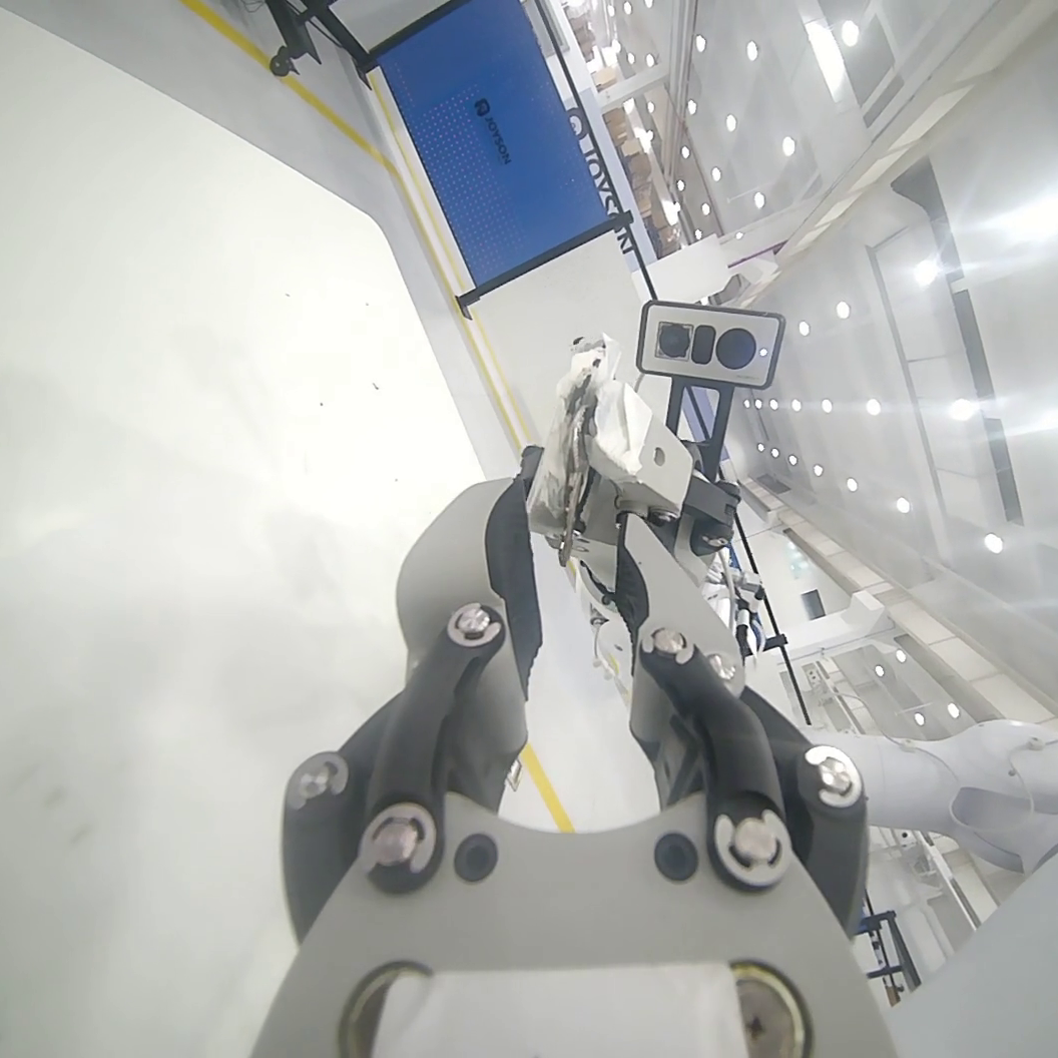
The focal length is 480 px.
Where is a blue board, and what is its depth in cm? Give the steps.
Location: (467, 75)
Edge pixels: (422, 162), (561, 101)
Size in the image = sqrt((561 - 422)^2 + (162 - 101)^2) = 152 px
Actual size ≈ 85.5 cm
Distance = focal length * actual size / size in the image = 480 * 85.5 / 152 = 270.0 cm
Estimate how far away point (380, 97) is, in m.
2.58
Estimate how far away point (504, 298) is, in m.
2.92
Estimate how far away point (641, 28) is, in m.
5.14
